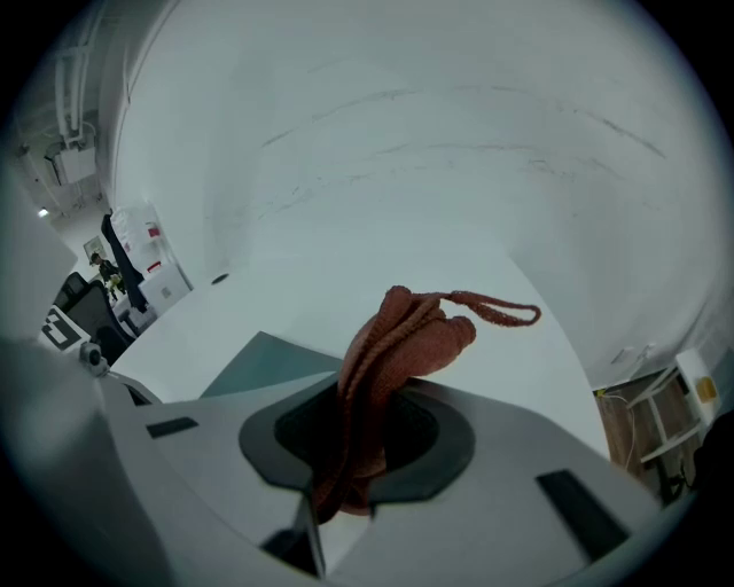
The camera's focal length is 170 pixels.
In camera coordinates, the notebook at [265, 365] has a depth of 172 mm.
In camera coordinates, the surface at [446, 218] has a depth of 302 mm.
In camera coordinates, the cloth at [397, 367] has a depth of 74 mm.
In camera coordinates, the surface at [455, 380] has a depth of 137 mm.
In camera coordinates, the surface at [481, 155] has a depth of 220 mm.
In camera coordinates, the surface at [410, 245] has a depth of 357 mm.
